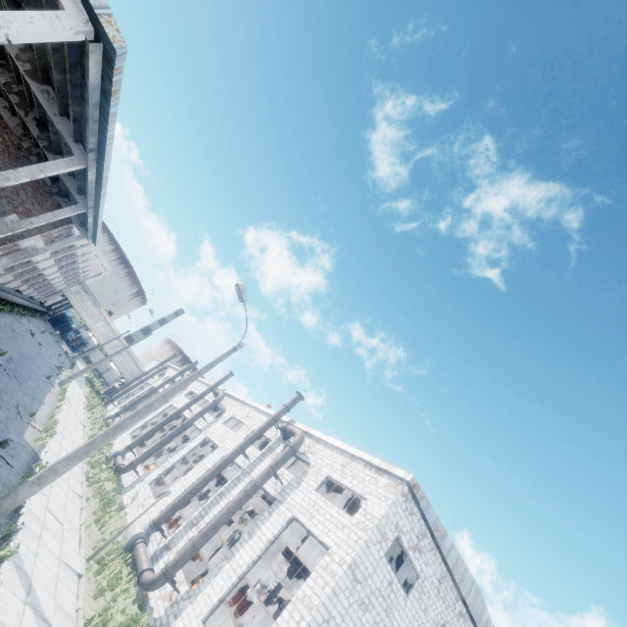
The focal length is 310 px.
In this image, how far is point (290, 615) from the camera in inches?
448

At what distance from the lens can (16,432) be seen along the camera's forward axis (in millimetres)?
13953

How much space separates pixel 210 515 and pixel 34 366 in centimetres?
1945

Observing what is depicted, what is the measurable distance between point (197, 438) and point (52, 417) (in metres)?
10.3

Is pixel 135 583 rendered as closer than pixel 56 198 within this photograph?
Yes

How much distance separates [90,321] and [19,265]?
30269 millimetres

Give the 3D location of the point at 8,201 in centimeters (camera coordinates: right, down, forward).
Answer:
(-2067, -760, 2123)

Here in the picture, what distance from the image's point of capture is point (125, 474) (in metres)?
26.4

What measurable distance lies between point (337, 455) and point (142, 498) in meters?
15.1

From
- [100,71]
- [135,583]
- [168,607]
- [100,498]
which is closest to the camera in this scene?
[100,71]

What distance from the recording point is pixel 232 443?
23500mm

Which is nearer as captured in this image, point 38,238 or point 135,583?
point 135,583

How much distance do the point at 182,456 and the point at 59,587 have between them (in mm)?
16080

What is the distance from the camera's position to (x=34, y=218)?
16.1m

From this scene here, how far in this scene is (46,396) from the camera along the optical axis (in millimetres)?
22547

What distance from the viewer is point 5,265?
20.5m

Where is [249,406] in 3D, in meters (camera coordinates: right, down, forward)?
(-5.69, 8.21, 27.80)

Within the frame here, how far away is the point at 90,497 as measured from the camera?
53.1ft

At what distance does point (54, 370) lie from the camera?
3134cm

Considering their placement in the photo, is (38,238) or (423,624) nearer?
(423,624)

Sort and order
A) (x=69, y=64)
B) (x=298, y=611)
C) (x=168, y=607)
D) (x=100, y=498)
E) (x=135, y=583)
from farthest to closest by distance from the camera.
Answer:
(x=100, y=498), (x=135, y=583), (x=168, y=607), (x=298, y=611), (x=69, y=64)

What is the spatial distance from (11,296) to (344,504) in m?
32.9

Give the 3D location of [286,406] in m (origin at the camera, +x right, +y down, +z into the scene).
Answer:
(-1.93, 6.62, 22.42)
